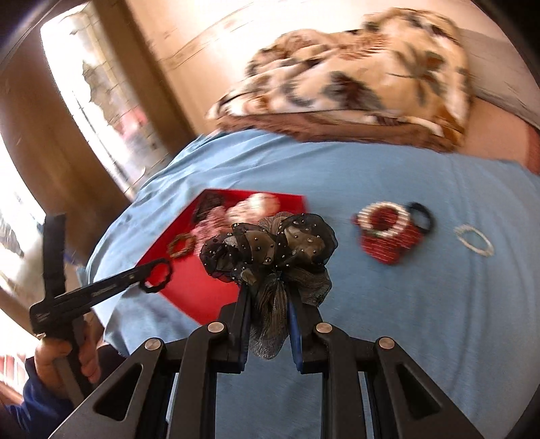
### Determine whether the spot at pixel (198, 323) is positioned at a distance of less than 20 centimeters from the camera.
no

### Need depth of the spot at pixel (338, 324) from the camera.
20.2 centimeters

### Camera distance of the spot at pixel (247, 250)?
11.5 centimeters

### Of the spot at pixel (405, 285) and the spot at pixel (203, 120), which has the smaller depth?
the spot at pixel (405, 285)

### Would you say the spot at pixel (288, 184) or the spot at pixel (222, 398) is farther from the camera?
the spot at pixel (288, 184)

